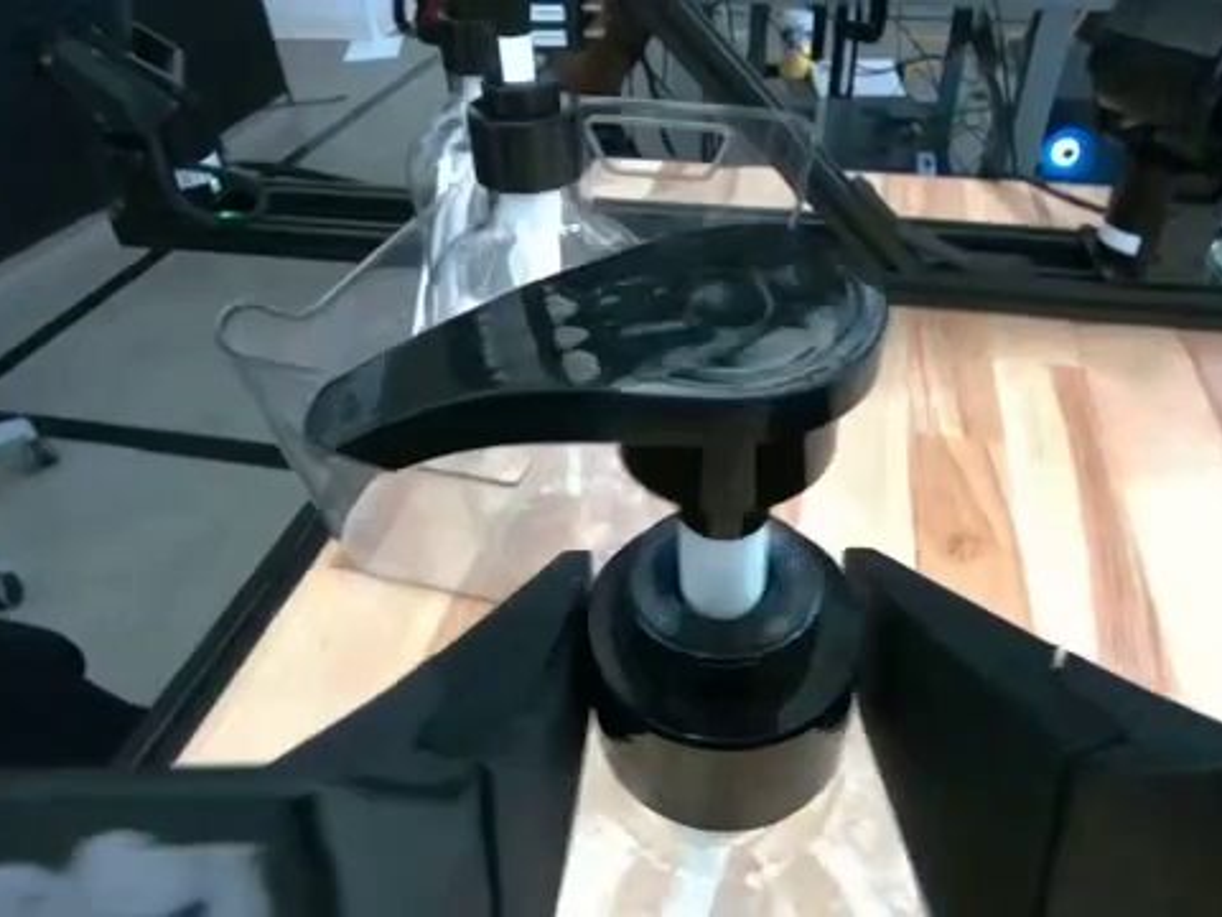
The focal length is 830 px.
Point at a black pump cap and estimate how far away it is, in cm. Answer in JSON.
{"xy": [523, 123], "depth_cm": 21.4}
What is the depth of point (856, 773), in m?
0.251
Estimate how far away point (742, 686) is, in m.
0.084
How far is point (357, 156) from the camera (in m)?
2.730
